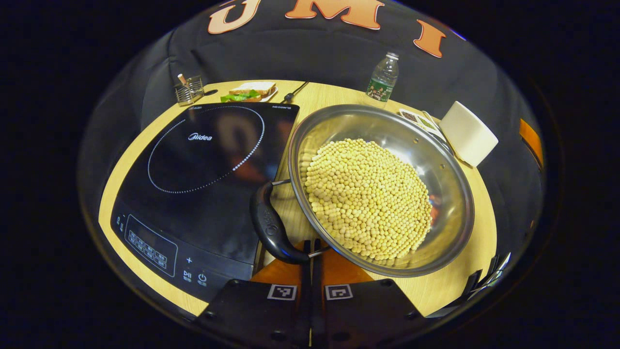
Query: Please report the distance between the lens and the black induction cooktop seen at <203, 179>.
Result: Roughly 14.1 cm from the viewpoint.
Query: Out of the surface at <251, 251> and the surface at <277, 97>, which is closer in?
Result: Going with the surface at <251, 251>.
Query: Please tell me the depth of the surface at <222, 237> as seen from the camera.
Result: Close to 10.7 cm.
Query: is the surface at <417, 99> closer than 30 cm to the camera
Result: nope
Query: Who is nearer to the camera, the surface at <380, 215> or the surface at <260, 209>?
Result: the surface at <260, 209>
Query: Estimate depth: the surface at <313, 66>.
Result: That's 47.1 cm.
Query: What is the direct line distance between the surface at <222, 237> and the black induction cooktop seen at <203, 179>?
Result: Around 7.7 cm.
